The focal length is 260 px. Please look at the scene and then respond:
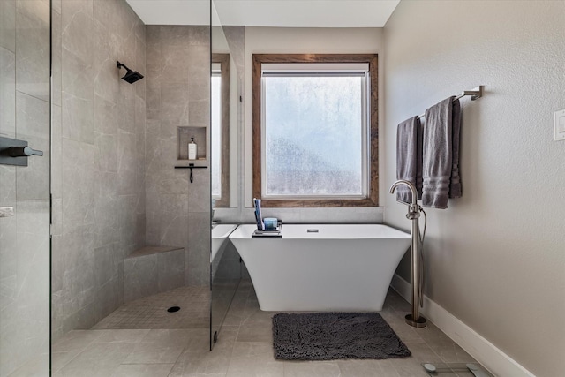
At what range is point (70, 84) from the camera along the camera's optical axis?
1.83 m

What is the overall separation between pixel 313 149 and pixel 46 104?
2.18m

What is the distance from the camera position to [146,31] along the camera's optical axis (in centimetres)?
273

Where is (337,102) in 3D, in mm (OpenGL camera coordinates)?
(603, 937, -2883)

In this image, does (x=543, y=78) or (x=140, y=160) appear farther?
(x=140, y=160)

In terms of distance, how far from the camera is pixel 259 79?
279 centimetres

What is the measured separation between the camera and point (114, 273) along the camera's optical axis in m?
2.24

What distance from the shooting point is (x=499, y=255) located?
1.36m

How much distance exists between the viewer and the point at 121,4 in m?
2.39

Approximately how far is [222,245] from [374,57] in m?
2.46

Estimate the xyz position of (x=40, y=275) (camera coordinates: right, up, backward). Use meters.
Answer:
(-1.26, -0.45, -1.37)

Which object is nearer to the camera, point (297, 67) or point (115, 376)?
point (115, 376)

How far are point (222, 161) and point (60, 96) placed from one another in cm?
113

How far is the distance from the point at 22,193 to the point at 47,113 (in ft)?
1.47

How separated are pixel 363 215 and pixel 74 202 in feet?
8.25

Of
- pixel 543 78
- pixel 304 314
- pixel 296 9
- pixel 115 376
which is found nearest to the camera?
pixel 543 78

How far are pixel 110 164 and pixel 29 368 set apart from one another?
1464mm

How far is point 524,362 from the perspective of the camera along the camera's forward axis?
1.21m

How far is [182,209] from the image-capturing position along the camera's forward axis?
2715mm

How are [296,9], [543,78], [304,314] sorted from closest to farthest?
[543,78] → [304,314] → [296,9]

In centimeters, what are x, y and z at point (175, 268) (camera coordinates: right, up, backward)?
(-107, -80, -263)

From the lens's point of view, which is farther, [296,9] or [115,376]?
[296,9]

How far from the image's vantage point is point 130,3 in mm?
2465
